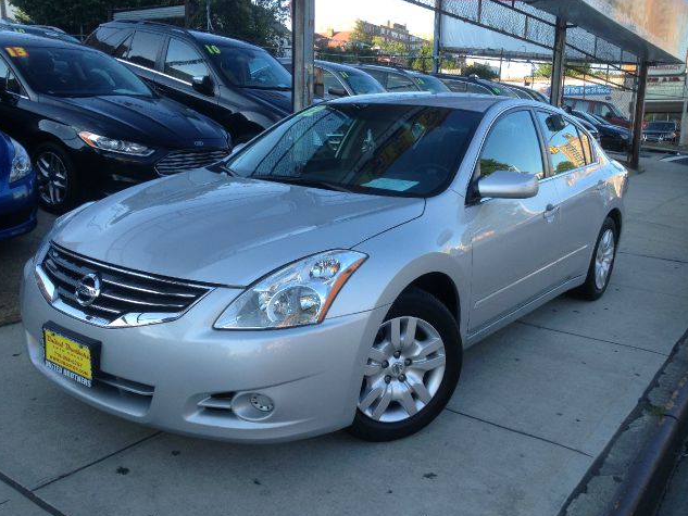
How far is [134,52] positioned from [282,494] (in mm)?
8011

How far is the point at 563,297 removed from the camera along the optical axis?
5750 mm

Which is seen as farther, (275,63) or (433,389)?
(275,63)

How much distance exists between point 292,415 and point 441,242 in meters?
1.11

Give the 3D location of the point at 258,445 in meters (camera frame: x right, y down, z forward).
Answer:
(-0.37, 0.81, 3.15)

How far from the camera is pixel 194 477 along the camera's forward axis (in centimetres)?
296

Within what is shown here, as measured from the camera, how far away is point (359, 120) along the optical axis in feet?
14.1

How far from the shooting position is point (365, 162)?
3928 millimetres

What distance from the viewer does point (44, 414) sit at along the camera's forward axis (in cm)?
341

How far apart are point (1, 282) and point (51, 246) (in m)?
1.92

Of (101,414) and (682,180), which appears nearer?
(101,414)

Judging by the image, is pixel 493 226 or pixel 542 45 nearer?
pixel 493 226

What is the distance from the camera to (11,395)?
11.7 ft

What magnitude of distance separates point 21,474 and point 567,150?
13.1 ft

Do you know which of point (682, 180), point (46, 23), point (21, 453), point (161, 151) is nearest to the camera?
point (21, 453)

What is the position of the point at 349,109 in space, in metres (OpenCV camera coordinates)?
(0.03, -0.91, 4.46)

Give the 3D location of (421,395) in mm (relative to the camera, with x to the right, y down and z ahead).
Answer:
(352, 630, 3317)

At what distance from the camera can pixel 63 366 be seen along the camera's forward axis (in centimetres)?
302

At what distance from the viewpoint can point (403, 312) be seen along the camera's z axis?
313 cm

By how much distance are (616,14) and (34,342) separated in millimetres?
10402

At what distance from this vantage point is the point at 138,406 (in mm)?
2853

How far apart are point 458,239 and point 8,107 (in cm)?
499

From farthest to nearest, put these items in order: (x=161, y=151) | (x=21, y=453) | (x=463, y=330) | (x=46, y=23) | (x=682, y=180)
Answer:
1. (x=46, y=23)
2. (x=682, y=180)
3. (x=161, y=151)
4. (x=463, y=330)
5. (x=21, y=453)
